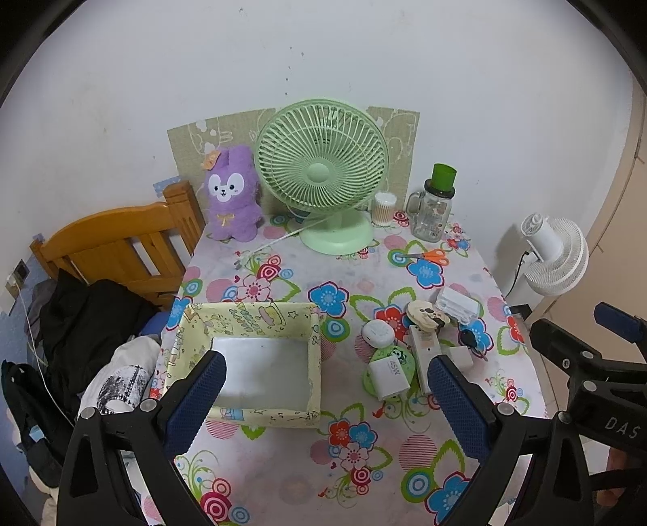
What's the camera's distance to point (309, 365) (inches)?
11.1 inches
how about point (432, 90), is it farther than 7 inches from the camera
yes
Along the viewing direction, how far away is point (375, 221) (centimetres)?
60.4 centimetres
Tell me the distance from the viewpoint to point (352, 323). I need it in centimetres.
42.2 centimetres
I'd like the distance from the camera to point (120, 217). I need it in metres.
0.521 metres
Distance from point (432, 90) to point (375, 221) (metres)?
0.370 metres
